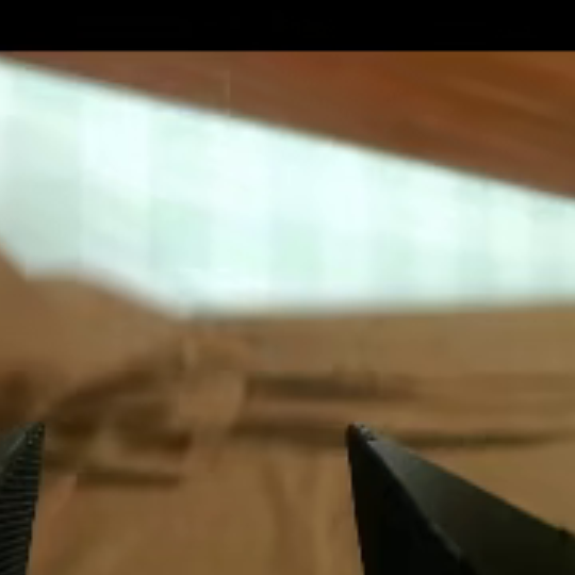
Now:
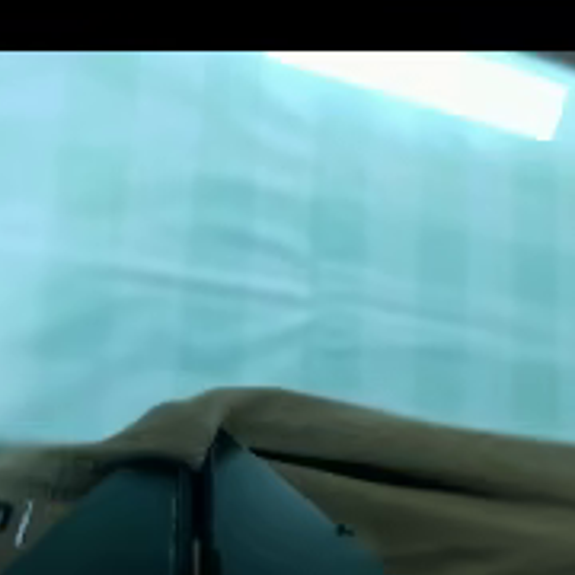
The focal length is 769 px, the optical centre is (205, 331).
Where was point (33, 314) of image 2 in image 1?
out of view
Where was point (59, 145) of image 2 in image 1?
out of view
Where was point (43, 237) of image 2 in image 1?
out of view
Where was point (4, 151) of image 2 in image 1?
out of view
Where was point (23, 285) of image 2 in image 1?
out of view
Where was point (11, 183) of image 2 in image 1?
out of view
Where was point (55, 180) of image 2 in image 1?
out of view
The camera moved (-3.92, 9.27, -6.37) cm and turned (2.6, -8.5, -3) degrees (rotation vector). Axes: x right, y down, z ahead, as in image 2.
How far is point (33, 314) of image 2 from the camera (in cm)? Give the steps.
Same point in image 1: out of view, so can't triangulate
Estimated depth ≈ 39.0 cm
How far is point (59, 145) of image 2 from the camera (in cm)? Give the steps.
Same point in image 1: out of view, so can't triangulate
Estimated depth ≈ 40.7 cm
